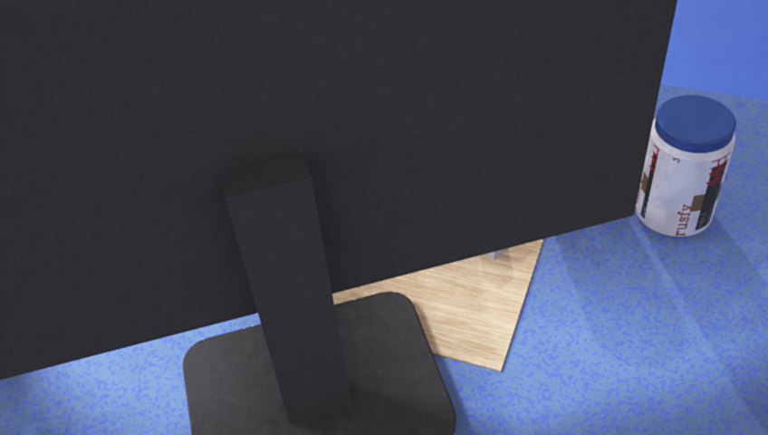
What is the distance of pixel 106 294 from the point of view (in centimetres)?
59.4

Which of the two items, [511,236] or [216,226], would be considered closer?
[216,226]

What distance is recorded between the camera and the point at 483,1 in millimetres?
511

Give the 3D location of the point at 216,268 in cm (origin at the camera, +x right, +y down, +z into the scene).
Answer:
(-11.9, 3.6, 60.6)

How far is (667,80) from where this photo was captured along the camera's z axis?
231.8 cm

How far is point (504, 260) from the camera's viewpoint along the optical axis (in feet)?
2.770

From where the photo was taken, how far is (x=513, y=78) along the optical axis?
0.559 meters

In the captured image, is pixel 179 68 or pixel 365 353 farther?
pixel 365 353

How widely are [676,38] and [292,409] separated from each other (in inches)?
81.94

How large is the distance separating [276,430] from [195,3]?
0.392 metres

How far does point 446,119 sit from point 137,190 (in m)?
0.206

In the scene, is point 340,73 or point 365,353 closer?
point 340,73

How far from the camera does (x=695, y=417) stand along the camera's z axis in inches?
28.07

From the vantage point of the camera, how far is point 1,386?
78.4cm

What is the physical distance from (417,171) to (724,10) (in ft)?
7.381

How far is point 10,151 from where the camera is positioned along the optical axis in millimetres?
494

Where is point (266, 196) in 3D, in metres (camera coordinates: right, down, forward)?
(-0.074, -0.013, 0.536)
